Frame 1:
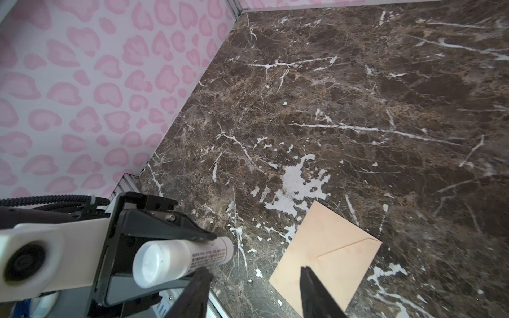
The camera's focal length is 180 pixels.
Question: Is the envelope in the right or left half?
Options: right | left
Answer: right

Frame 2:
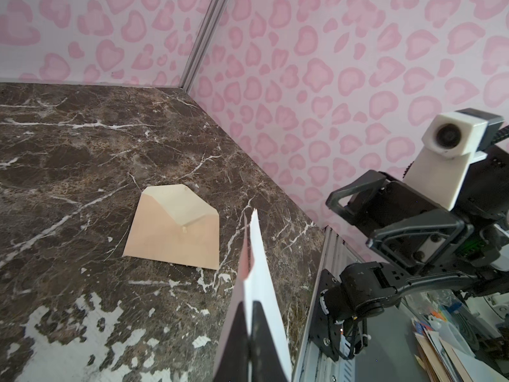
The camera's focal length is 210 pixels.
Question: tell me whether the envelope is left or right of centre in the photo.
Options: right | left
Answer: left

